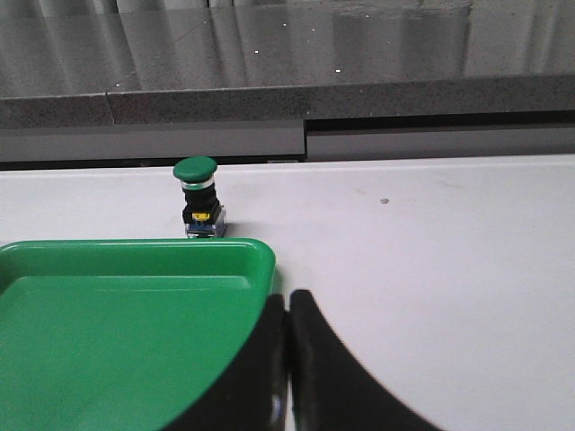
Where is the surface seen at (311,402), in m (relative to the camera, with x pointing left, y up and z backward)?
(-0.004, -0.030, -0.068)

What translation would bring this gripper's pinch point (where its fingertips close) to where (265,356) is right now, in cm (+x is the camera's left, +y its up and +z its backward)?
(0.7, 0.4, 3.5)

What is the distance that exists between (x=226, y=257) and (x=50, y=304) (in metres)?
0.146

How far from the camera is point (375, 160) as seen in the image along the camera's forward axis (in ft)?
1.776

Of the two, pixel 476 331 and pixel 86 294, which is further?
pixel 86 294

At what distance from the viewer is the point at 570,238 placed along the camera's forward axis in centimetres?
38.8

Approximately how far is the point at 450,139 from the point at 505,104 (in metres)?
0.069

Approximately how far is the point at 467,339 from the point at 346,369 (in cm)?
26.3

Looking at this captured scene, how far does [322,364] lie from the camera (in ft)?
0.257

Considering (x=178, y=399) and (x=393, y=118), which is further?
(x=393, y=118)

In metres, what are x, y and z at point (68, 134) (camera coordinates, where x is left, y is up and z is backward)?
(0.268, 0.088, -0.553)

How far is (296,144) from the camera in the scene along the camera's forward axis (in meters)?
0.543

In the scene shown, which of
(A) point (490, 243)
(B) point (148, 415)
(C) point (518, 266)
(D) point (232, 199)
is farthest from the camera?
(D) point (232, 199)

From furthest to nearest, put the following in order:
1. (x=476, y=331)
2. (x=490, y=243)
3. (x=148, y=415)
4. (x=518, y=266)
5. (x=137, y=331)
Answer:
(x=490, y=243) > (x=518, y=266) > (x=137, y=331) > (x=476, y=331) > (x=148, y=415)

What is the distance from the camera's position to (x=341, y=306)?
1.109ft

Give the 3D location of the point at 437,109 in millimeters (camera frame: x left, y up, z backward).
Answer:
(-167, 104, -484)

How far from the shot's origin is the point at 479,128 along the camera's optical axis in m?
0.512

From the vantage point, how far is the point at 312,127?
536 mm

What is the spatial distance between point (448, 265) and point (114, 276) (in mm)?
284

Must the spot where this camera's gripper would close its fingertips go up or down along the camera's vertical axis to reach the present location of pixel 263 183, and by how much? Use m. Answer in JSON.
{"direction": "up", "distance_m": 0.057}

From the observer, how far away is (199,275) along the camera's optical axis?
377 millimetres

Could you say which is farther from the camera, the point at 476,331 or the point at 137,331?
the point at 137,331

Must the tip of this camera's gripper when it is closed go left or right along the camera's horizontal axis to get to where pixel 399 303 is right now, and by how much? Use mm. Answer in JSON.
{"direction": "right", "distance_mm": 84}

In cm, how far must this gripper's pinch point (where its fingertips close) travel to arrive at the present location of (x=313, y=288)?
24.3

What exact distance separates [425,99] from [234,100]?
0.209 metres

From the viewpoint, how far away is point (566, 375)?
0.276 metres

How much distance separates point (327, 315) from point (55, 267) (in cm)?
24.1
